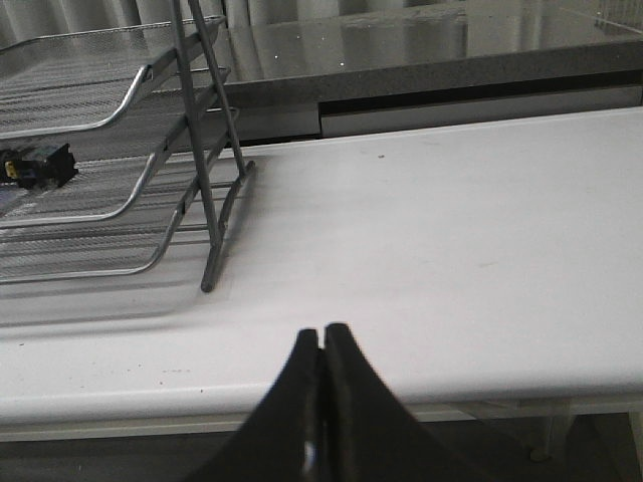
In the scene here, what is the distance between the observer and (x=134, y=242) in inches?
20.11

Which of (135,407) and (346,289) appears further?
(346,289)

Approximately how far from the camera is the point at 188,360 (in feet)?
1.21

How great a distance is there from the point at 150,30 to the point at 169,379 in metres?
0.49

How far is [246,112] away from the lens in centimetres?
72.2

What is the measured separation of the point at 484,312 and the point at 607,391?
0.302ft

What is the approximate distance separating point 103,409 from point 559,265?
1.213ft

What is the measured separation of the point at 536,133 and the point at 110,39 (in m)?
0.58

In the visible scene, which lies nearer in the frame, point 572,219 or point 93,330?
point 93,330

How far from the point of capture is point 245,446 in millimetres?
68

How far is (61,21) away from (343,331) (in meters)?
1.46

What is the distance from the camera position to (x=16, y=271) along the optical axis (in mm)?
486

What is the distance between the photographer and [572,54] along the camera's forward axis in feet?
2.16

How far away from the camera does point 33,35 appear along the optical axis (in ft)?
4.24

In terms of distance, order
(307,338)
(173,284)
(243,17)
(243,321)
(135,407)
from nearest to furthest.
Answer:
(307,338)
(135,407)
(243,321)
(173,284)
(243,17)

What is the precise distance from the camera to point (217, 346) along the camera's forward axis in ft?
1.24

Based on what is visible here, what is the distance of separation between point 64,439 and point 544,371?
1.115ft

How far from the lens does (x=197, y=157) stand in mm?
463

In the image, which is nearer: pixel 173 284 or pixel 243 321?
pixel 243 321

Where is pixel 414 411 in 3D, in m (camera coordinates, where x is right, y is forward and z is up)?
(0.065, 0.336, -0.123)

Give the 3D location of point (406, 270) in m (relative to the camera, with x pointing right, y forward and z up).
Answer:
(0.078, 0.435, -0.036)

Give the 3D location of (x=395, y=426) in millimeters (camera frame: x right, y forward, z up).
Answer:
(11, 72, -29)

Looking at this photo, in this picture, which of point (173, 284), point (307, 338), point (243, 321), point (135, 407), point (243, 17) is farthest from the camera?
point (243, 17)
